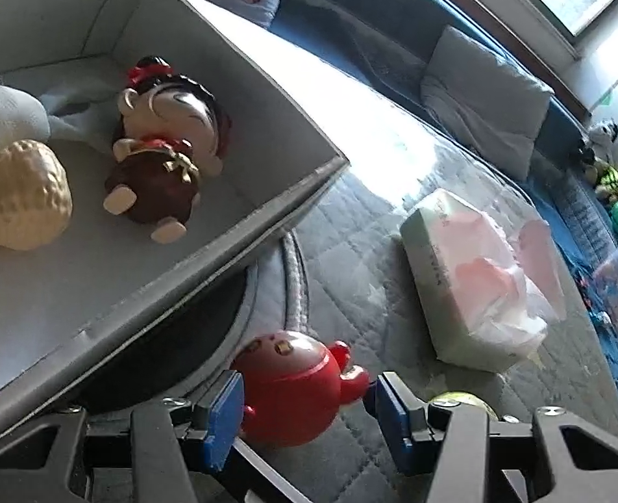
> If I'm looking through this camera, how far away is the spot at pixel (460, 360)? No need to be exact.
About 0.31 metres.
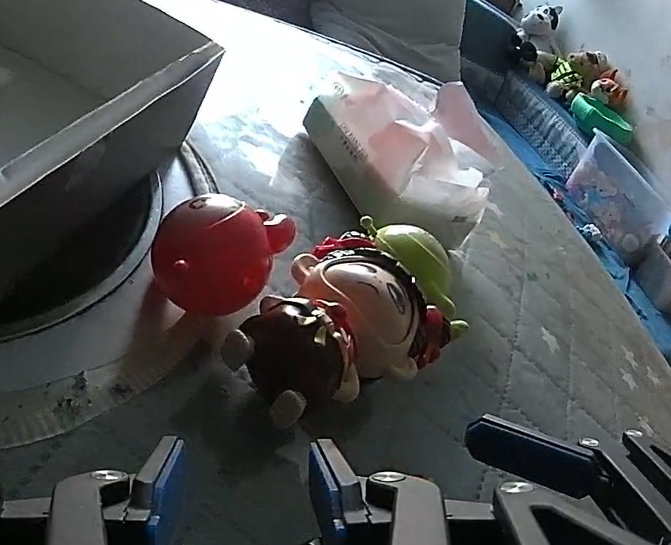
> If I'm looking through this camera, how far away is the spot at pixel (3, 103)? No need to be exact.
About 0.27 metres.
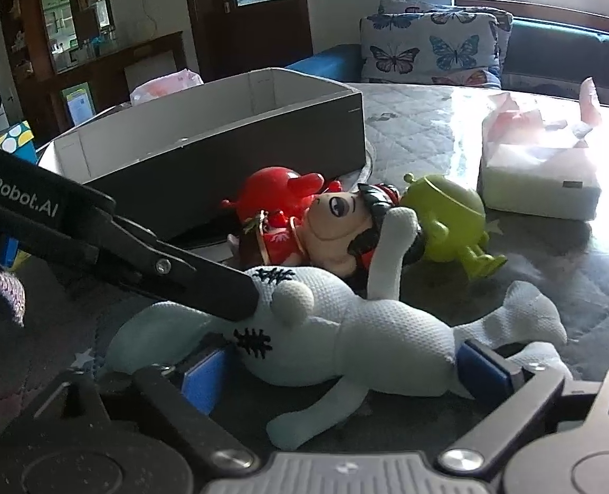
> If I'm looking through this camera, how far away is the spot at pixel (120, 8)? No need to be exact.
About 2.35 metres.
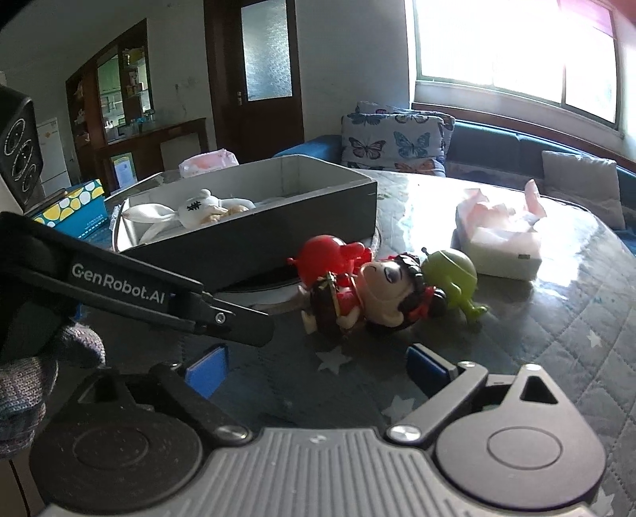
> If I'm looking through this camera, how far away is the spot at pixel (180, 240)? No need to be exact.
About 0.23 metres.
